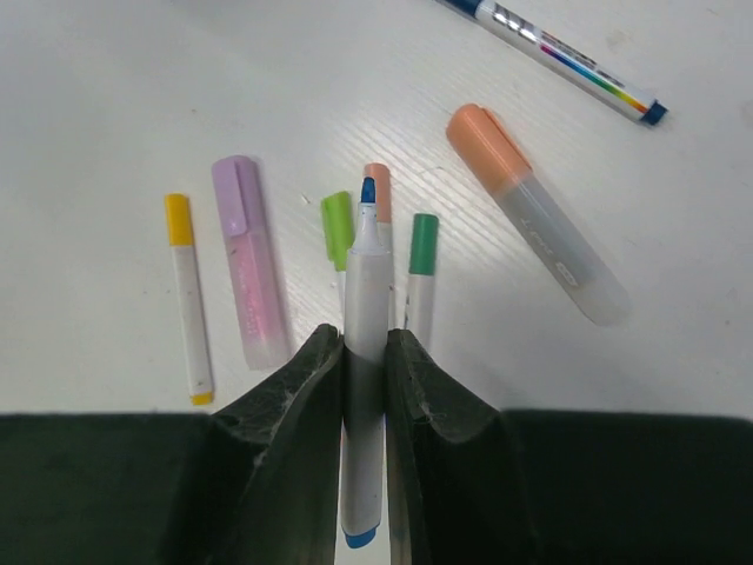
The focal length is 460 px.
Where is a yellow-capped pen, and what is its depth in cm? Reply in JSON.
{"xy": [177, 203], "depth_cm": 26.7}
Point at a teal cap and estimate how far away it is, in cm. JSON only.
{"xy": [425, 223], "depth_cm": 23.0}
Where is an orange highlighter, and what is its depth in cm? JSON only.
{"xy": [477, 134], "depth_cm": 21.3}
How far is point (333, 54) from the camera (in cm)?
24.8
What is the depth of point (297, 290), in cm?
25.4
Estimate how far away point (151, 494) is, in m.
0.03
